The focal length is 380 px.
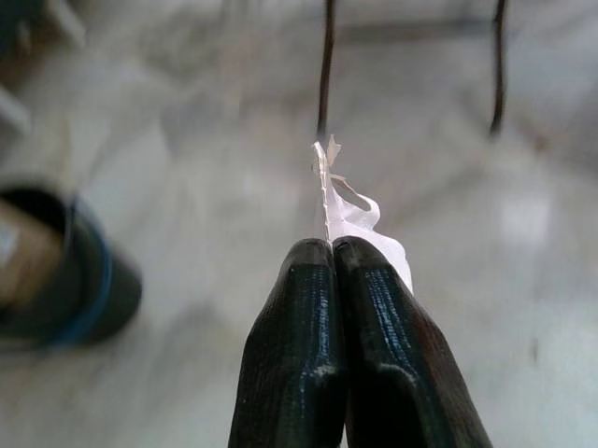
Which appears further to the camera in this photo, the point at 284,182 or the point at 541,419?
the point at 284,182

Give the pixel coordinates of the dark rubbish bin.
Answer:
[64, 266]

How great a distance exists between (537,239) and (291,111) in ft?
2.158

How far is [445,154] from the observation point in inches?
34.67

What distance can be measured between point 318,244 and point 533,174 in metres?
0.909

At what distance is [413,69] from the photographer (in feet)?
3.368

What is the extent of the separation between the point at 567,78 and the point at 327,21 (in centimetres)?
61.3

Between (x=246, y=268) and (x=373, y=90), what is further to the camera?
(x=373, y=90)

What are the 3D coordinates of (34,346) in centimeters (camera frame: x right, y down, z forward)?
(-49.8, 23.4, 70.1)

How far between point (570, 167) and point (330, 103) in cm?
58.1

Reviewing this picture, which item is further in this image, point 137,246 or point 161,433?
point 137,246

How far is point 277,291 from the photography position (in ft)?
0.224

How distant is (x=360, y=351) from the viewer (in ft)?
0.197

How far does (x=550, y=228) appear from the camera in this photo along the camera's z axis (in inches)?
30.82

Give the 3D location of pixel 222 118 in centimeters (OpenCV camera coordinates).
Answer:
(-21.8, -28.7, 105.1)

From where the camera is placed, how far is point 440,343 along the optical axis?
6.1cm

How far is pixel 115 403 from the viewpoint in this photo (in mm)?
782

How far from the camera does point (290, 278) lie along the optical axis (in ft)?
0.226
